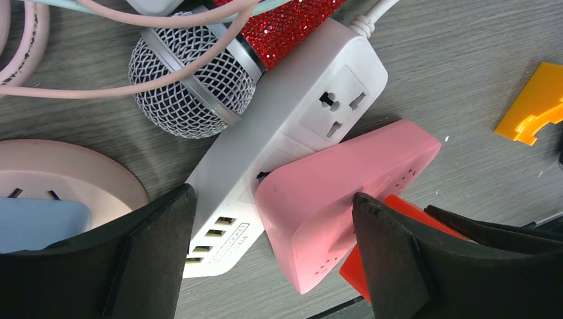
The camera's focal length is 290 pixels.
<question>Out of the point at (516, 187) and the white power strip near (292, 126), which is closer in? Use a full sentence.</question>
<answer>Weighing the point at (516, 187) against the white power strip near (292, 126) for camera distance, the nearer is the white power strip near (292, 126).</answer>
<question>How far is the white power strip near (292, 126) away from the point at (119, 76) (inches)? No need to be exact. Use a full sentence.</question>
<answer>The straight-line distance between the white power strip near (292, 126) and the point at (119, 76) is 3 inches.</answer>
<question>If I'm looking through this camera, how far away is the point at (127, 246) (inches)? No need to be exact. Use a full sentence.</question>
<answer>The distance between the camera and the point at (127, 246) comes out to 3 inches.</answer>
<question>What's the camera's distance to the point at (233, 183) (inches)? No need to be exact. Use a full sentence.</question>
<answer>The scene depth at the point at (233, 183) is 6 inches.</answer>
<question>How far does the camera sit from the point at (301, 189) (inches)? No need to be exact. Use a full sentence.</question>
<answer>The camera is separated from the point at (301, 189) by 5 inches.</answer>
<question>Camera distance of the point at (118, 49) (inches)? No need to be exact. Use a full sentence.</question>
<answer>Seen from the camera, the point at (118, 49) lies at a depth of 5 inches.</answer>
